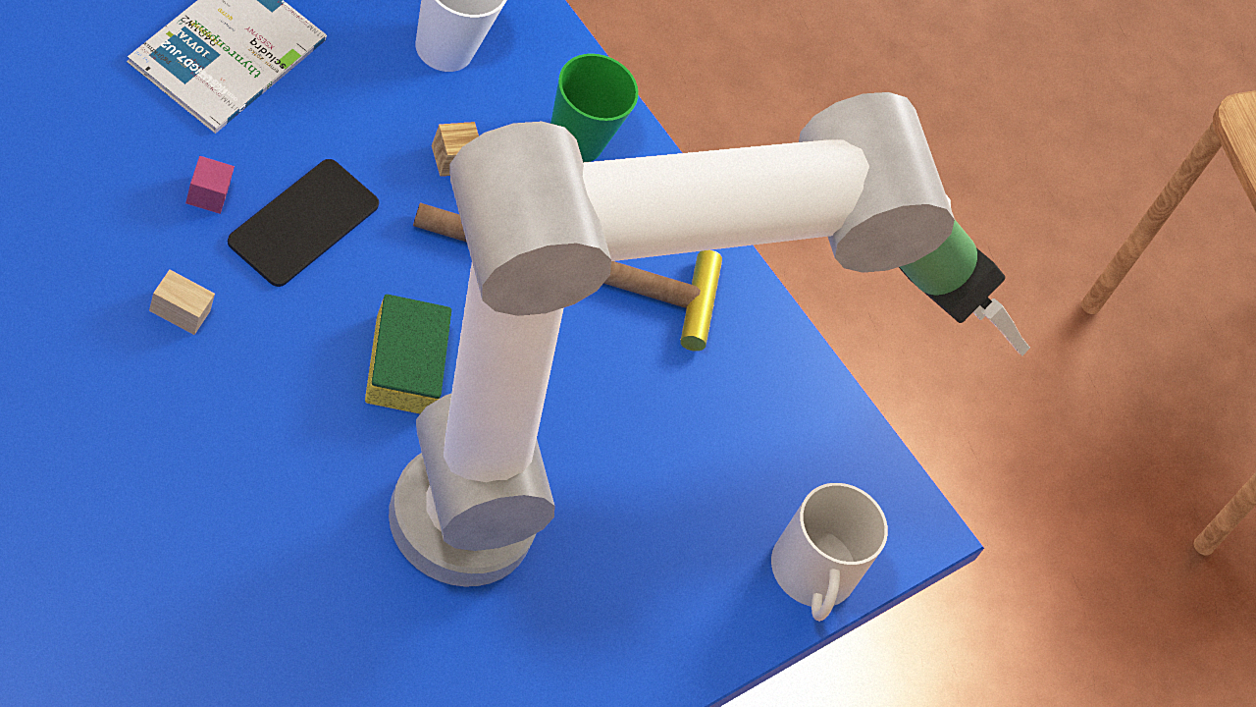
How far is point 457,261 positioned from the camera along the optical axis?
299.7cm

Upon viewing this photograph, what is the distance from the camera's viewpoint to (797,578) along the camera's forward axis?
112.94 inches

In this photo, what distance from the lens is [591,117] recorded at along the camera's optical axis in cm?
301.5

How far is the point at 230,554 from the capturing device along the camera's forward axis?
275.8cm

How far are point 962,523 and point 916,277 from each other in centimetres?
43.1

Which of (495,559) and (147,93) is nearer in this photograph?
(495,559)

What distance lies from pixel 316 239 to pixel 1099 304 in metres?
1.454

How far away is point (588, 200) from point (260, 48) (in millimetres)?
807

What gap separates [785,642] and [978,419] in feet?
3.679

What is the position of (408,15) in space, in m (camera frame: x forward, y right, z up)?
(3.145, -0.233, 0.360)

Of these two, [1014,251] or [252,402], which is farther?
[1014,251]

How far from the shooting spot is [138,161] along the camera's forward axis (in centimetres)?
295.9

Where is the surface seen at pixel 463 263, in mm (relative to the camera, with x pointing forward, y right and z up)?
(2998, -167, 91)

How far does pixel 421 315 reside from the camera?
2.903m

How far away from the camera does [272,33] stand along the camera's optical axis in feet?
10.082

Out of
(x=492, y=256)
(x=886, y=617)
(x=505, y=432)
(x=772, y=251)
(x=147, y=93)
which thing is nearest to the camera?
(x=492, y=256)

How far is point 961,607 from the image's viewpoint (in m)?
3.765
